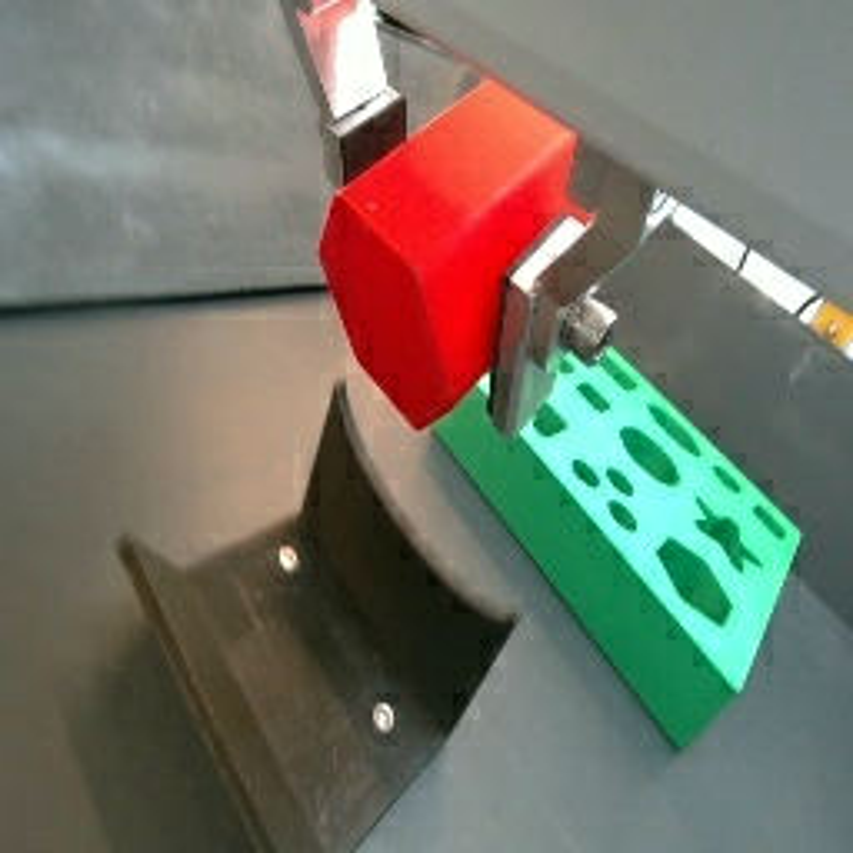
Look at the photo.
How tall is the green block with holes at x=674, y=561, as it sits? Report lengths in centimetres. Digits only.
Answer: 5.0
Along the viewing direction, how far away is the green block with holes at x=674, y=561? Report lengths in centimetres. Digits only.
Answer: 35.4
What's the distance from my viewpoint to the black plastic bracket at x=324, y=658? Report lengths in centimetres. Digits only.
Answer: 24.2
